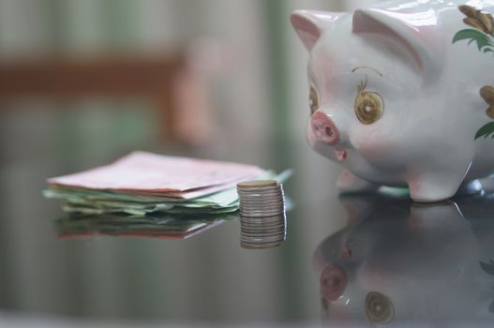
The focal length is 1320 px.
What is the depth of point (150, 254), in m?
0.620
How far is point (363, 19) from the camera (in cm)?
64.3
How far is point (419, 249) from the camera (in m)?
0.585
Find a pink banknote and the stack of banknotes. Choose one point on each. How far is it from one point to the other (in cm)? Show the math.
Pink banknote: pixel (160, 174), depth ~ 75.2 cm
Stack of banknotes: pixel (155, 186), depth ~ 70.3 cm
Offset in the image plane ~ 0.6 cm
Depth offset = 75.2 - 70.3 = 4.9 cm
Straight-line distance = sqrt(offset in the image plane**2 + depth offset**2) = sqrt(0.6**2 + 4.9**2) = 4.9 cm
